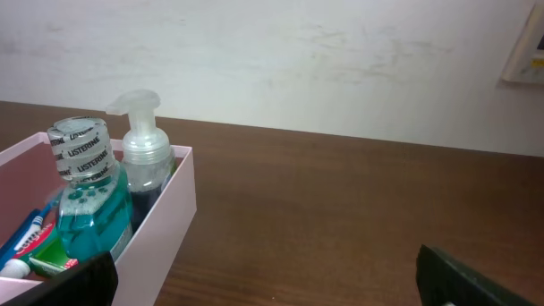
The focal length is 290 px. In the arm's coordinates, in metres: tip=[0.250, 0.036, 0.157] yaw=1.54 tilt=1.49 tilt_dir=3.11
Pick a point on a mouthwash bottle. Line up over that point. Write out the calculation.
Mouthwash bottle: at (92, 201)
Spot straight below the gripper: below the image
Offset right in the image ≈ -0.096 m
Offset up in the image ≈ 0.071 m
Image right, in the arm's axes = (cos(yaw), sin(yaw)) = (cos(1.54), sin(1.54)) = (0.031, 1.000)
Image up, in the arm's axes = (-sin(yaw), cos(yaw)) = (-1.000, 0.031)
Move = offset right × image right + offset up × image up = -0.096 × (0.031, 1.000) + 0.071 × (-1.000, 0.031) = (-0.074, -0.094) m
Target = tip + move = (0.250, 0.036) + (-0.074, -0.094) = (0.176, -0.058) m
Distance to move = √((-0.074)² + (-0.094)²) = 0.120 m
Lined up to begin with (within 0.02 m)? 0.120 ≥ 0.02, so no
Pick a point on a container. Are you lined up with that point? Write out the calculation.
Container: at (165, 233)
Spot straight below the gripper: below the image
Offset right in the image ≈ -0.079 m
Offset up in the image ≈ 0.137 m
Image right, in the arm's axes = (cos(yaw), sin(yaw)) = (cos(1.54), sin(1.54)) = (0.031, 1.000)
Image up, in the arm's axes = (-sin(yaw), cos(yaw)) = (-1.000, 0.031)
Move = offset right × image right + offset up × image up = -0.079 × (0.031, 1.000) + 0.137 × (-1.000, 0.031) = (-0.139, -0.075) m
Target = tip + move = (0.250, 0.036) + (-0.139, -0.075) = (0.111, -0.039) m
Distance to move = √((-0.139)² + (-0.075)²) = 0.158 m
Lined up (within 0.02 m)? 0.158 ≥ 0.02, so no
